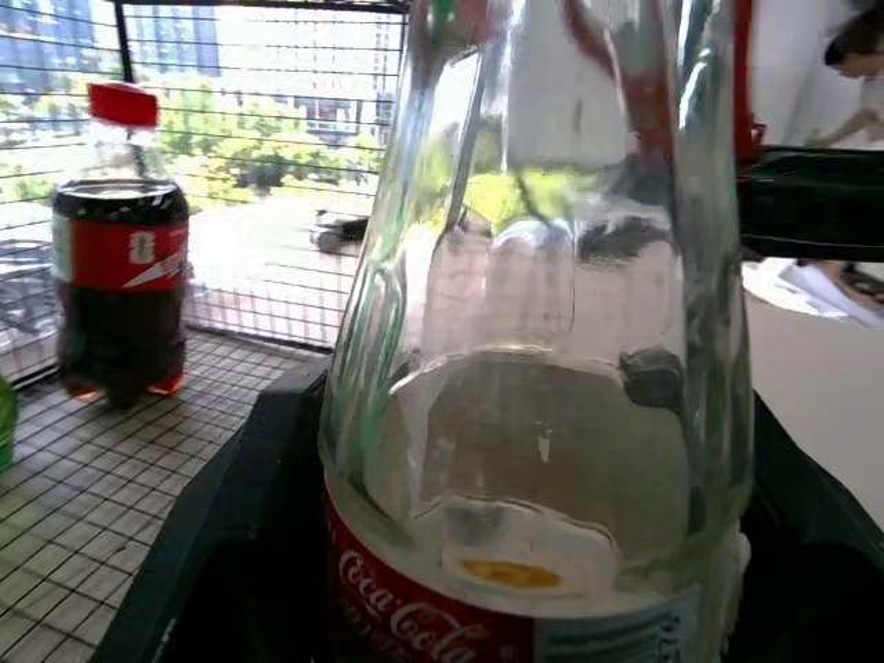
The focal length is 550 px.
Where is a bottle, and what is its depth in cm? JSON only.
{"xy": [118, 207], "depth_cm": 24.4}
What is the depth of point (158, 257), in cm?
25.9
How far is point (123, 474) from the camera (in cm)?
23.7
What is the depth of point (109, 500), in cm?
22.2
